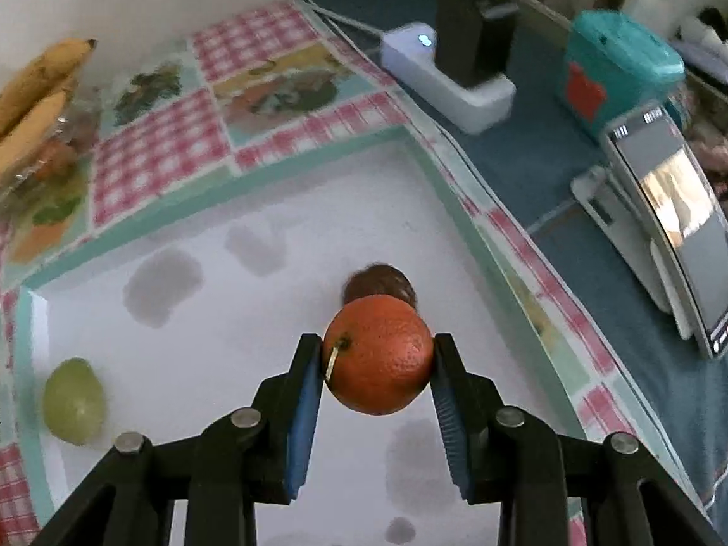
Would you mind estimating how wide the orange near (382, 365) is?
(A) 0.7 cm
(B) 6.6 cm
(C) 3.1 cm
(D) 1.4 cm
(C) 3.1 cm
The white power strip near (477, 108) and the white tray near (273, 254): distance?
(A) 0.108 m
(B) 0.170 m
(B) 0.170 m
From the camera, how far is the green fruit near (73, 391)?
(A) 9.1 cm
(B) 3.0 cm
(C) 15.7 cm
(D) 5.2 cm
(C) 15.7 cm
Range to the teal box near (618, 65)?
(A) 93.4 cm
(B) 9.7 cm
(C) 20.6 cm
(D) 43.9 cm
(C) 20.6 cm
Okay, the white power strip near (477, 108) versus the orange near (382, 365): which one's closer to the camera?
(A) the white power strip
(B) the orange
(B) the orange
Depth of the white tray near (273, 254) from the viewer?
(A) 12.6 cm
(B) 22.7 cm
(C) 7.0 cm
(B) 22.7 cm
